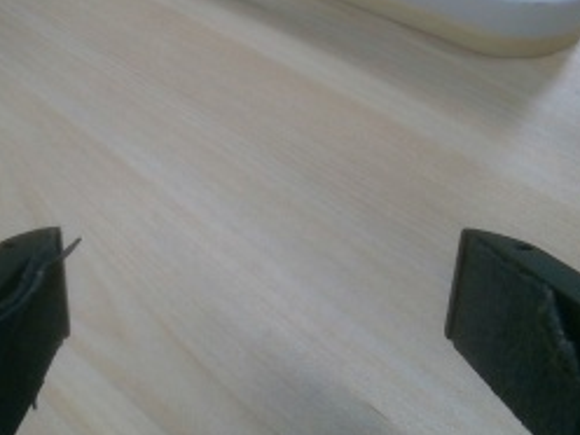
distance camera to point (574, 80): 0.210 m
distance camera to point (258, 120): 0.199 m
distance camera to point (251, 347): 0.148 m
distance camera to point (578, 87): 0.207 m
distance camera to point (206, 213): 0.174 m
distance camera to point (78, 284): 0.159 m
